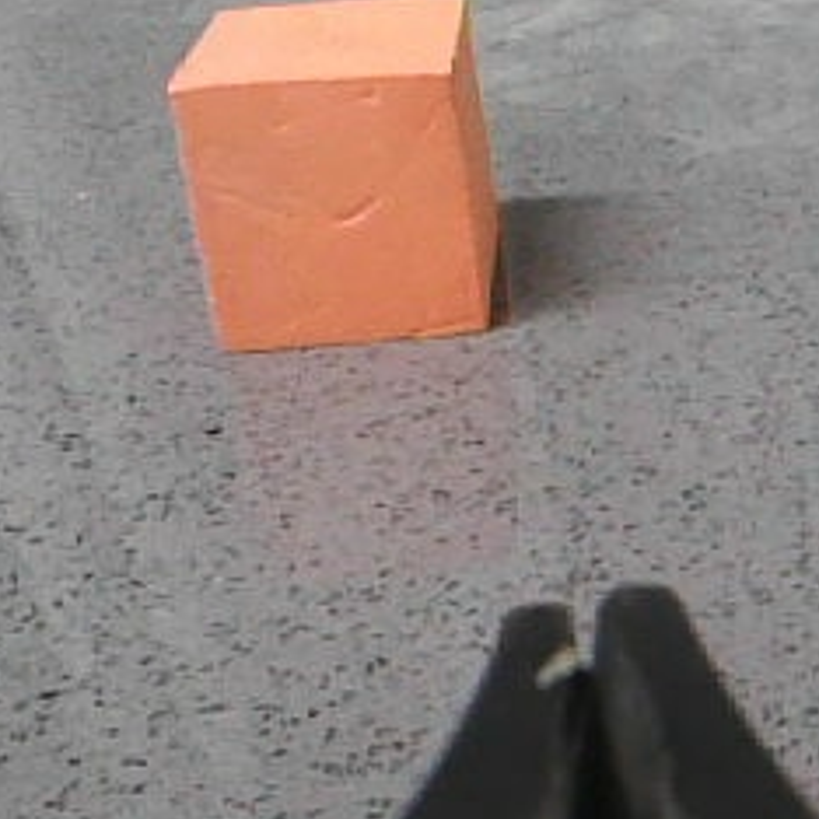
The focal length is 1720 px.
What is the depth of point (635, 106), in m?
0.508
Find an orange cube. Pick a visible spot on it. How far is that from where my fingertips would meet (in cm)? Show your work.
Where the fingertips would meet: at (628, 729), depth ~ 11.7 cm
Orange cube: at (327, 120), depth ~ 35.9 cm
Ahead = object depth - fingertip depth = 35.9 - 11.7 = 24.2 cm
Right of the fingertips ~ -5.7 cm
Down from the fingertips ~ -6.0 cm
Straight-line distance = sqrt(ahead**2 + right**2 + down**2) = sqrt(24.2**2 + (-5.7)**2 + (-6.0)**2) = 25.6 cm
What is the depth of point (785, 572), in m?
0.286
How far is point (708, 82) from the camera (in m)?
0.522
